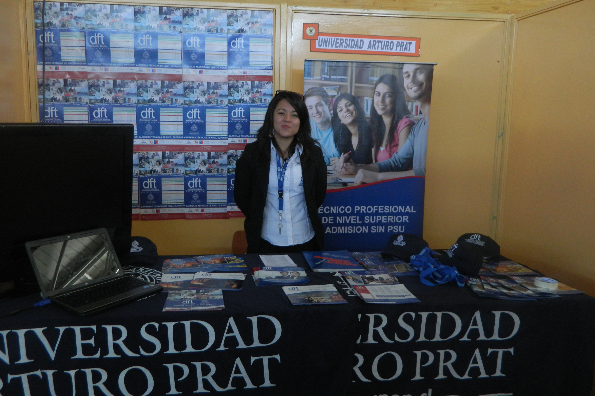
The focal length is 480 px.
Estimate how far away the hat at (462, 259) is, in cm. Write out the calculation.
Edges: (438, 256), (477, 275)
Physical size ≈ 19.6 cm
Size in pixels = √((477 − 438)² + (275 − 256)²) = 43 px
Distance from the camera = focal length × physical size / size in pixels = 480 × 19.6 / 43 = 218.8 cm
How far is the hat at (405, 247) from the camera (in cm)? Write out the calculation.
Edges: (390, 237), (428, 246)
Physical size ≈ 18.8 cm
Size in pixels = √((428 − 390)² + (246 − 237)²) = 39 px
Distance from the camera = focal length × physical size / size in pixels = 480 × 18.8 / 39 = 231.4 cm
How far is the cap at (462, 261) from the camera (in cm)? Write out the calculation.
Edges: (439, 255), (477, 275)
Physical size ≈ 19.7 cm
Size in pixels = √((477 − 439)² + (275 − 255)²) = 43 px
Distance from the camera = focal length × physical size / size in pixels = 480 × 19.7 / 43 = 219.9 cm
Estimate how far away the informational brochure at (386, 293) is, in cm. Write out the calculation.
Edges: (353, 287), (420, 302)
Physical size ≈ 26.5 cm
Size in pixels = √((420 − 353)² + (302 − 287)²) = 69 px
Distance from the camera = focal length × physical size / size in pixels = 480 × 26.5 / 69 = 184.3 cm
